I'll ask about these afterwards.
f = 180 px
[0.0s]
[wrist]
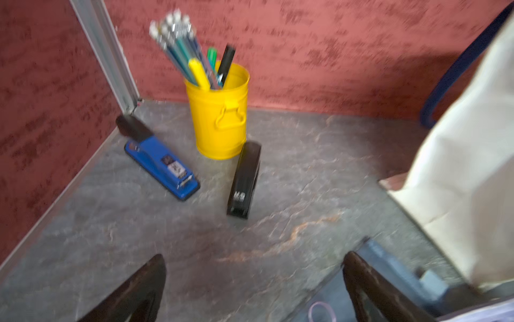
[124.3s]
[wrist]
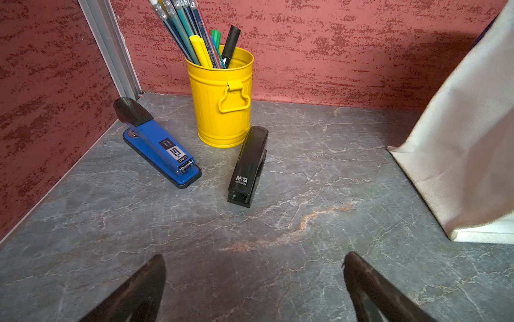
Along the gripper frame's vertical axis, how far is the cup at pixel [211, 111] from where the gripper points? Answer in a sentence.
The up/down move of the end effector in its own frame that lines it up with the cup at pixel [211, 111] is 3.1 cm up.
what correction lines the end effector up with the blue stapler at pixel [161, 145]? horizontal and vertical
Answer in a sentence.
The alignment correction needed for the blue stapler at pixel [161, 145] in the gripper's frame is 11.7 cm to the left and 0.2 cm up.
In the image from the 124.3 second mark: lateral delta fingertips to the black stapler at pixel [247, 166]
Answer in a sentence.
Centering the tool tip on the black stapler at pixel [247, 166] calls for a sideways translation of 0.9 cm to the left.
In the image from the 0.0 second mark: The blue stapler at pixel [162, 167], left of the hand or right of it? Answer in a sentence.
With the gripper as reference, the blue stapler at pixel [162, 167] sits to the left.
